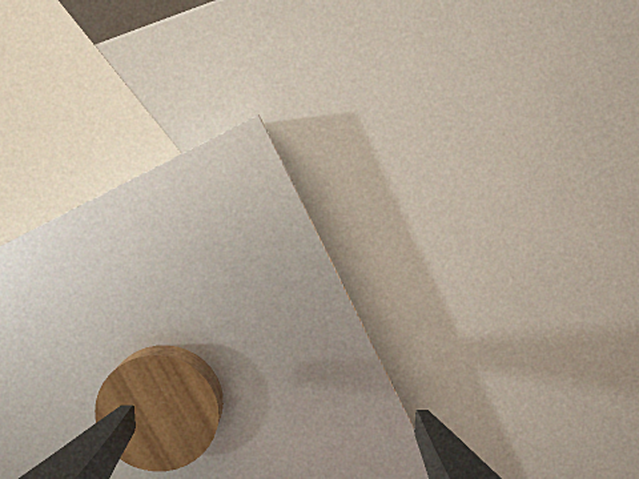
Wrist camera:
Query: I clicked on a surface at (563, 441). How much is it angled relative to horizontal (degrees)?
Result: 0
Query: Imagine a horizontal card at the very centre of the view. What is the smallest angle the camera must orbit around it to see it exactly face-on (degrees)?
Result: 7
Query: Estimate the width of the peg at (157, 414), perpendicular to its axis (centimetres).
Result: 4.8
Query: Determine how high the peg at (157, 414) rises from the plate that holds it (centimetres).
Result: 1.1
